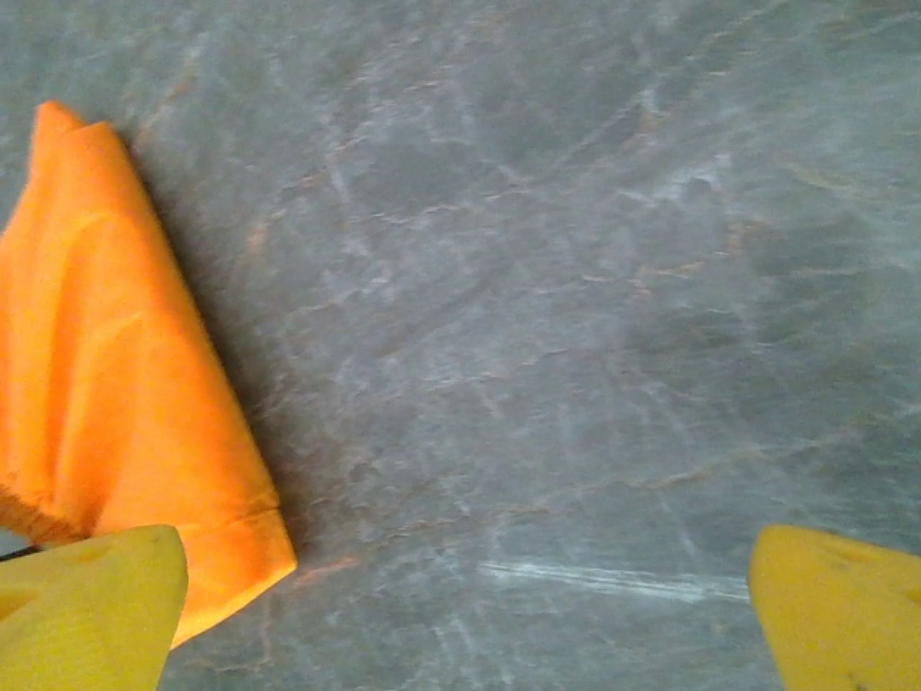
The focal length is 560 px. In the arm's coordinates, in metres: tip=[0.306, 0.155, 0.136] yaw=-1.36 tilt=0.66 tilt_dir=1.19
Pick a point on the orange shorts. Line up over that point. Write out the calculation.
Orange shorts: at (114, 389)
Spot straight below the gripper: (654, 411)
Offset right in the picture: about -0.257 m
Offset up in the picture: about -0.010 m (as if seen from straight overhead; perspective puts the point's pixel above the landing spot)
Picture right, in the arm's axes = (cos(yaw), sin(yaw)) = (cos(-1.36), sin(-1.36)) = (0.209, -0.978)
Picture up, in the arm's axes = (-sin(yaw), cos(yaw)) = (0.978, 0.209)
Move = offset right * picture right + offset up * picture up = -0.257 * (0.209, -0.978) + (-0.010) * (0.978, 0.209) = (-0.063, 0.249) m
Target = tip + move = (0.306, 0.155) + (-0.063, 0.249) = (0.243, 0.404) m
Distance to move = sqrt((-0.063)^2 + 0.249^2) = 0.257 m
Lined up before moving (within 0.02 m)? 0.257 >= 0.02, so no
